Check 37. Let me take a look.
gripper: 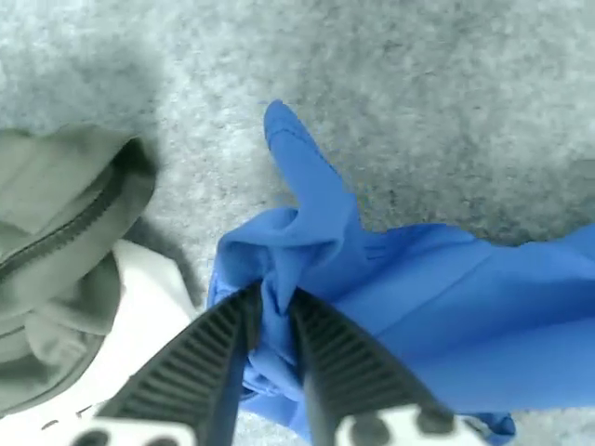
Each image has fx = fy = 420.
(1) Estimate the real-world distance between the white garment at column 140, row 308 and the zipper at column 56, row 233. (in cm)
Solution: 5.0
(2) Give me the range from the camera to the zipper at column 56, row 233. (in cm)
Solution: 13.4
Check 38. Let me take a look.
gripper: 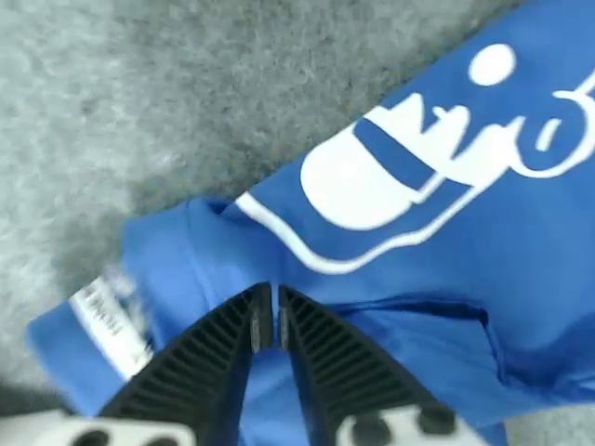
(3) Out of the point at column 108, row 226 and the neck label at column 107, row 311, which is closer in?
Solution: neck label at column 107, row 311
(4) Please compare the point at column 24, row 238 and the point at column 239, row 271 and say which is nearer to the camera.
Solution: point at column 239, row 271
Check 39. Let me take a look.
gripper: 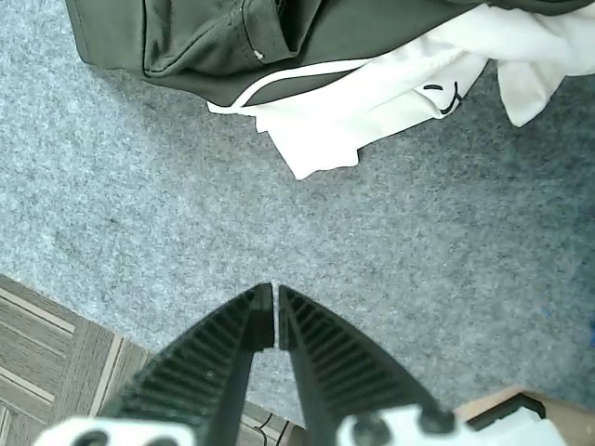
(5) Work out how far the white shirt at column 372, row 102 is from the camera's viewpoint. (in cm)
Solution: 20.9
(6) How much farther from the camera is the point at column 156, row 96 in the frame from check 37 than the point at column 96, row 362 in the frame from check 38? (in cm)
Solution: 4.2
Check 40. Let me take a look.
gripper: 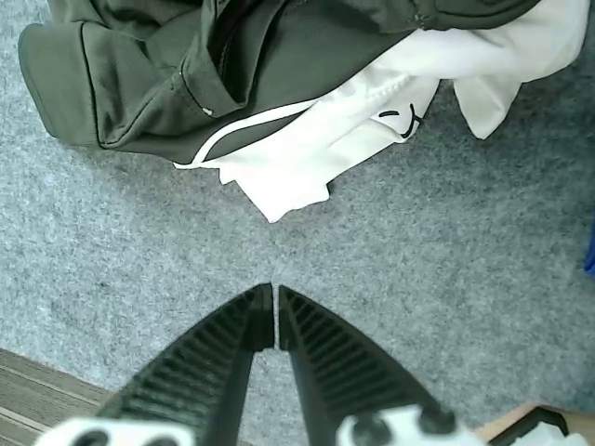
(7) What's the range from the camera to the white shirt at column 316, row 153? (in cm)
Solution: 21.7
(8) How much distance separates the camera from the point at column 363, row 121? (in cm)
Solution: 20.2
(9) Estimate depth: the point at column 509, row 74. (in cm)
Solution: 18.2
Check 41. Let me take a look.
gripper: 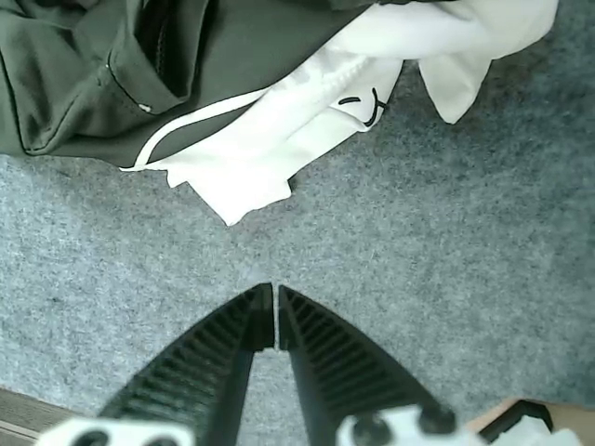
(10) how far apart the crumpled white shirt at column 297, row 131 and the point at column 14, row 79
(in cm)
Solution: 12.3
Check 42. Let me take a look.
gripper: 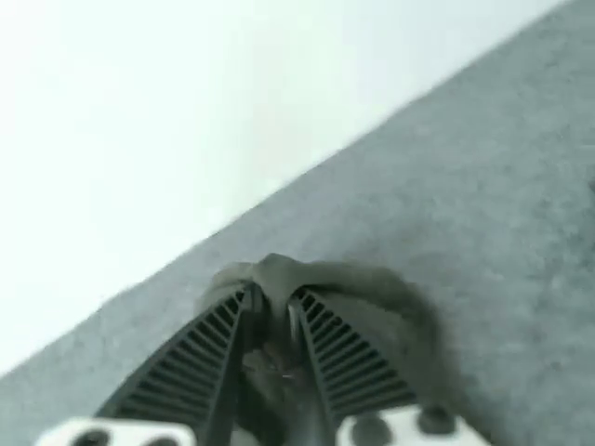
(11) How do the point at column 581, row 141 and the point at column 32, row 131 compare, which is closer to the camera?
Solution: point at column 32, row 131
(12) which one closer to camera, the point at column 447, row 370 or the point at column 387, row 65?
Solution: point at column 447, row 370
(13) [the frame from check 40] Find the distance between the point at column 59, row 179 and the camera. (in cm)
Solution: 28.3
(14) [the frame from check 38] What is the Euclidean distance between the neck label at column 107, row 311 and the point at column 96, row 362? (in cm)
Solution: 1.6
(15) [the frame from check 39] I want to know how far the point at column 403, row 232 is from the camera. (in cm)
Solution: 24.6
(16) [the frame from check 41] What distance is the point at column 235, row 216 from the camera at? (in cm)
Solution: 21.1
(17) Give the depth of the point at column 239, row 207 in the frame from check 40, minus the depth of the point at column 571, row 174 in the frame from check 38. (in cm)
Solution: 11.2
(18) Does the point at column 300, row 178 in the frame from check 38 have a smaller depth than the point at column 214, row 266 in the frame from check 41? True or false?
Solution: true
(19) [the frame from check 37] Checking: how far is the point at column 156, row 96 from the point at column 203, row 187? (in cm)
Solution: 4.1
